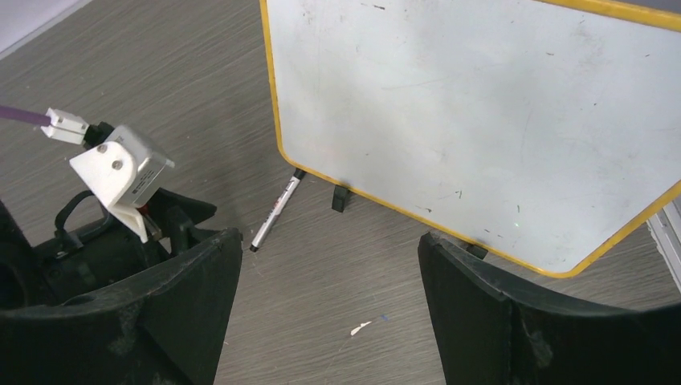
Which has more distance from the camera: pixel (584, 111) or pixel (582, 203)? pixel (582, 203)
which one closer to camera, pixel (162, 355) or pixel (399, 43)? pixel (162, 355)
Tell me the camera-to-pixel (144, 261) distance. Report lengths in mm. approximately 270mm
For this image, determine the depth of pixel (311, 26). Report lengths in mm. approximately 248mm
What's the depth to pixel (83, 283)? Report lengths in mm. approximately 250mm
